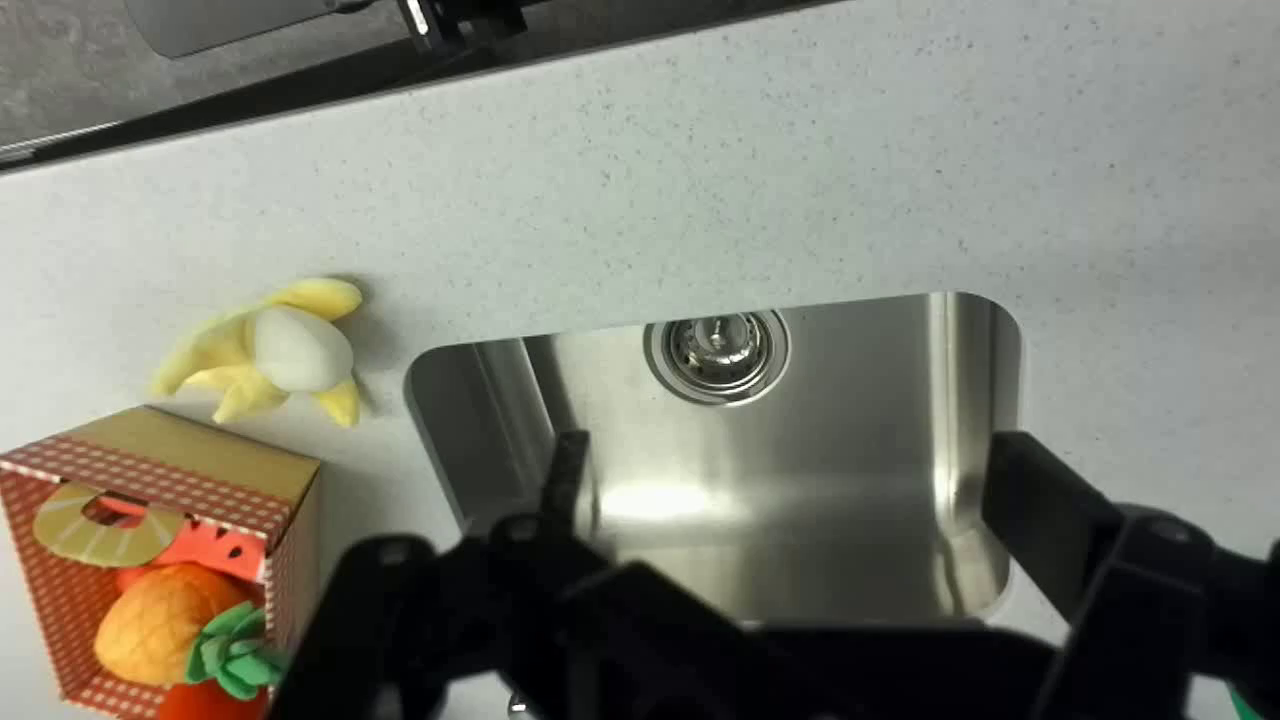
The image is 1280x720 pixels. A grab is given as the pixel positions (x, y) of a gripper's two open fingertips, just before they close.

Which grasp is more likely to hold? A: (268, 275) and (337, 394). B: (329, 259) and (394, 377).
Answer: A

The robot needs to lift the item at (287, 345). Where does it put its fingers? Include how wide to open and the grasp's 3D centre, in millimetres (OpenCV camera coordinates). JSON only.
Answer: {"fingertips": [[209, 297], [318, 402]], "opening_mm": 84, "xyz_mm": [-224, -6, 434]}

